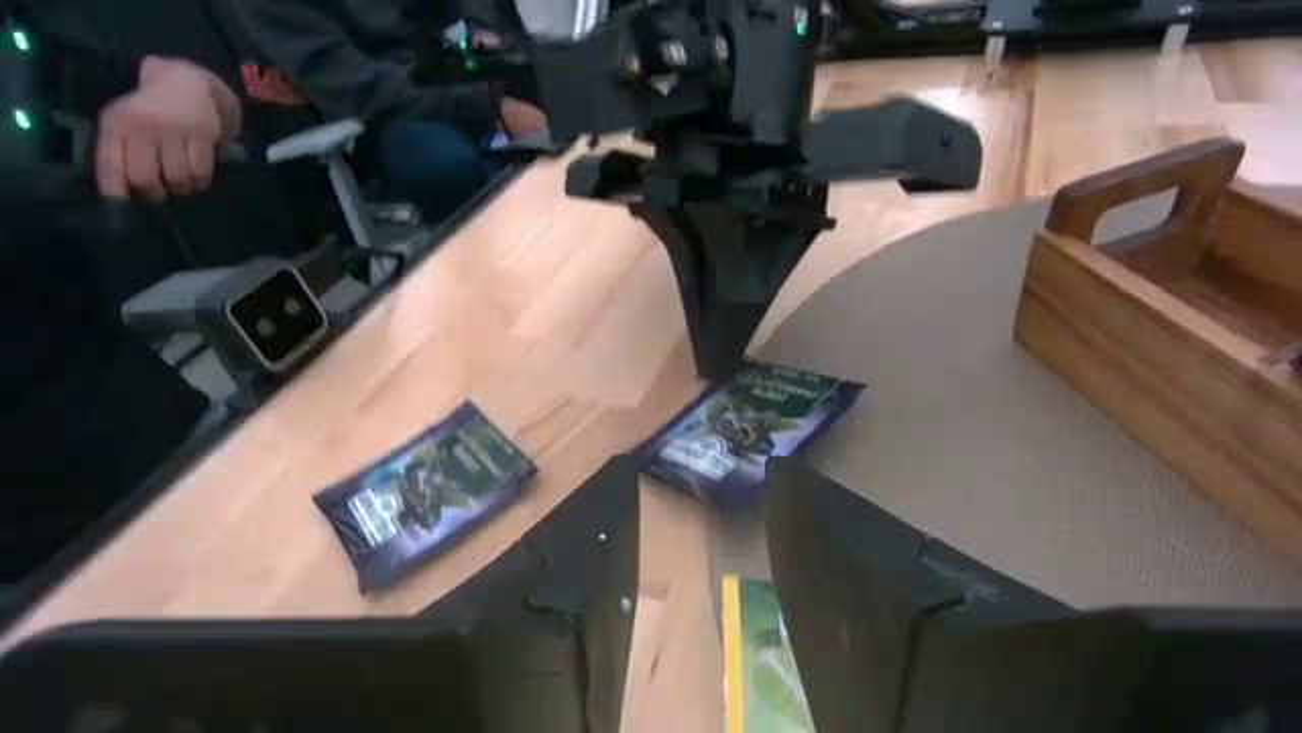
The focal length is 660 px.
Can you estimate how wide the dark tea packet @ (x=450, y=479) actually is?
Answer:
Close to 7.3cm.
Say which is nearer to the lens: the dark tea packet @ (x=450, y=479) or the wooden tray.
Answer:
Looks like the wooden tray.
